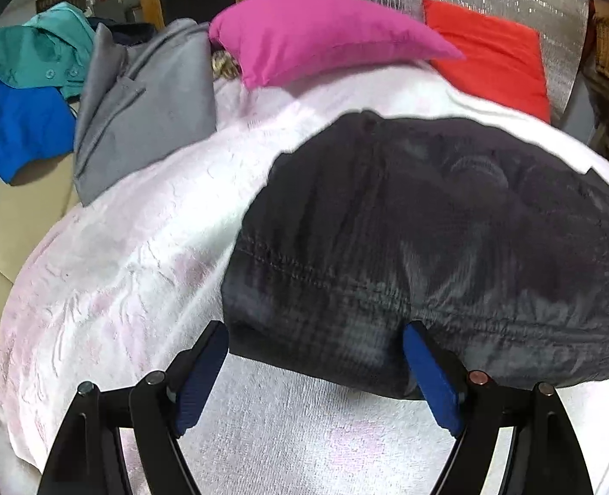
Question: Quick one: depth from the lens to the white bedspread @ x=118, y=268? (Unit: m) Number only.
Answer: 0.219

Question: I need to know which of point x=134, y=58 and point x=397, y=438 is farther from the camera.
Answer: point x=134, y=58

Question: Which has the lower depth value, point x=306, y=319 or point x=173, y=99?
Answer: point x=306, y=319

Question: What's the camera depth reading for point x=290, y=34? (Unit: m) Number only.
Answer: 0.249

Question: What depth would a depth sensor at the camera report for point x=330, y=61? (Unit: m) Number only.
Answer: 0.298

